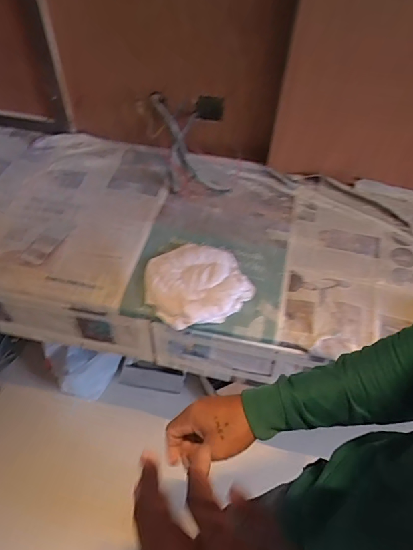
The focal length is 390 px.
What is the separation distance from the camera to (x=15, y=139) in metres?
1.041

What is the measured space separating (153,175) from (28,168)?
30.9 centimetres

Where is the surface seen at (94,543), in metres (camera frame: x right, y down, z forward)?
(-0.359, 0.864, 1.224)

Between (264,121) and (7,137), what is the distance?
68.3cm

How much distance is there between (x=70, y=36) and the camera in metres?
0.894

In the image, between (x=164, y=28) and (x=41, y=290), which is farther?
(x=164, y=28)

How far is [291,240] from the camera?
84.0 centimetres

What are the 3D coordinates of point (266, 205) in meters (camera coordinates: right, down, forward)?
(0.136, -0.158, 0.898)

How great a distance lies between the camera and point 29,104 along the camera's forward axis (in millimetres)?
1013

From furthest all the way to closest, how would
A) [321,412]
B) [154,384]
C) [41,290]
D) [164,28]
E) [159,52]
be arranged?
[154,384] > [159,52] > [164,28] > [41,290] > [321,412]

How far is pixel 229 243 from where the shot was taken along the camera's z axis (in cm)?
83.3

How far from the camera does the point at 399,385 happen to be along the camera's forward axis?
42.0 centimetres

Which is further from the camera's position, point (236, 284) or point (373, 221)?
point (373, 221)

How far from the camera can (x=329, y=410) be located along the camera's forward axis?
1.477 feet

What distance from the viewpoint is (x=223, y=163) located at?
979 mm

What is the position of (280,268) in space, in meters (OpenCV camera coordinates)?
(0.148, -0.012, 0.787)

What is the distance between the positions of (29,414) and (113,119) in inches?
42.75

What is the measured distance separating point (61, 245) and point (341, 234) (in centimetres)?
59.3

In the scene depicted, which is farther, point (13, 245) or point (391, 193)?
point (391, 193)

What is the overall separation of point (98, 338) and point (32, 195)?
0.371 meters

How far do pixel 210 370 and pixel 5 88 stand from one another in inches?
34.15

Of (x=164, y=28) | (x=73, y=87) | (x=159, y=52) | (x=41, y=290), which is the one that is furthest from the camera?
(x=73, y=87)

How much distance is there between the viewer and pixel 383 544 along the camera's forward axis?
12.17 inches
